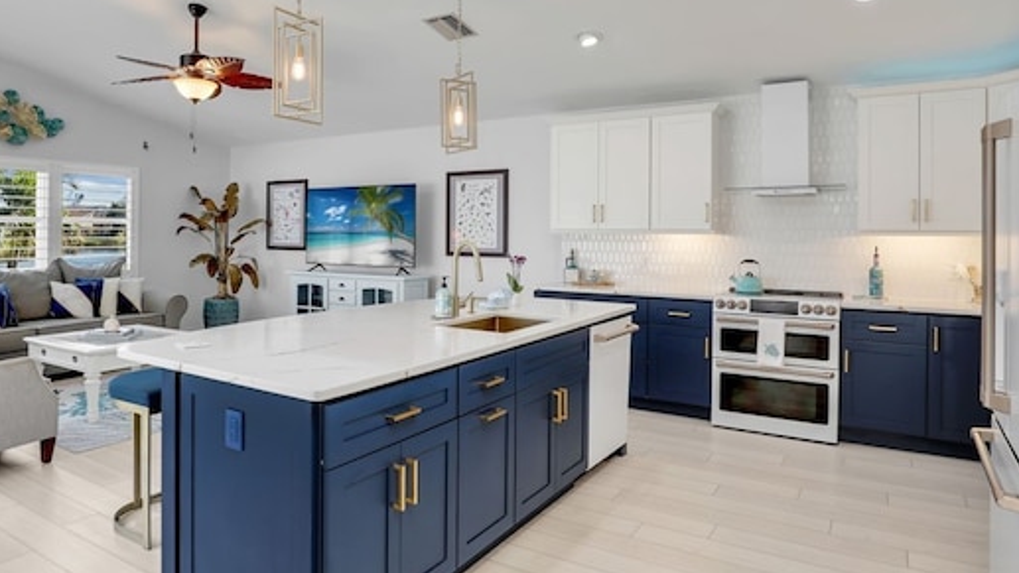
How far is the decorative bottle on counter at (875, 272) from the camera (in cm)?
465.6
